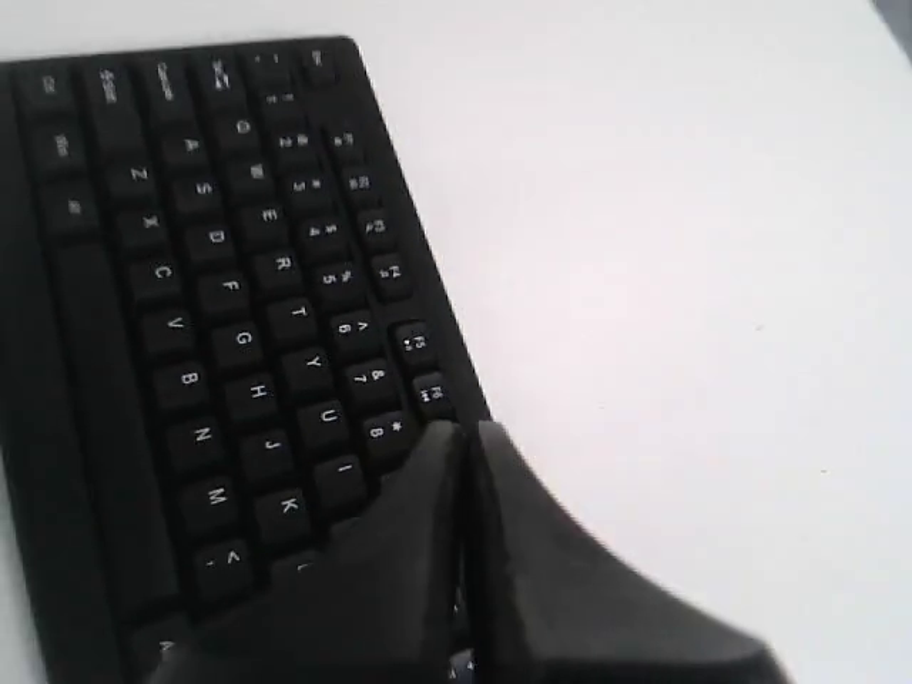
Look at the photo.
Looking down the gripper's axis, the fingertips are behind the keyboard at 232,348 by 0.110 m.
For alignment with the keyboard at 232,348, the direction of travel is left.
